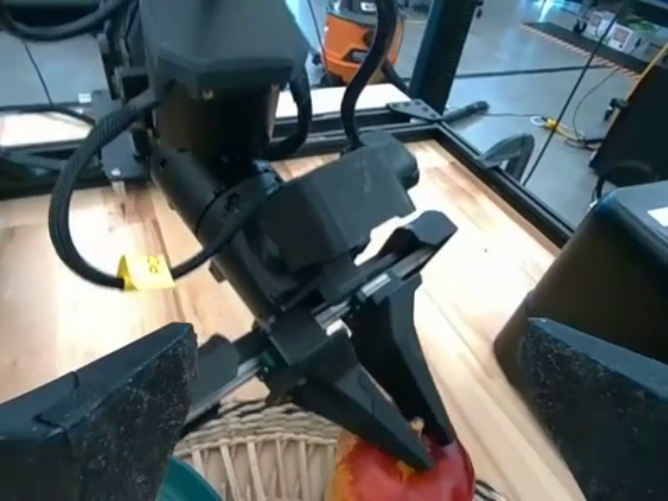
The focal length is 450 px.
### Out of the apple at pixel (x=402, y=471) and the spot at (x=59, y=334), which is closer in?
the apple at pixel (x=402, y=471)

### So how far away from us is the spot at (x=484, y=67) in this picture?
312.3 centimeters

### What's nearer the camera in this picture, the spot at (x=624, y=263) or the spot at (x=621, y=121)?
the spot at (x=624, y=263)

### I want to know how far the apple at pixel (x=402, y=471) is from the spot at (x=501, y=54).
372.1 centimeters

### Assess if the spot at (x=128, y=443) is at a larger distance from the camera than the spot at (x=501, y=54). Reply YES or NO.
NO

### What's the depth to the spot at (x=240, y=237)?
20.4 centimeters

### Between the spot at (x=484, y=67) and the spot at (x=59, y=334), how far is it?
333.3 centimeters

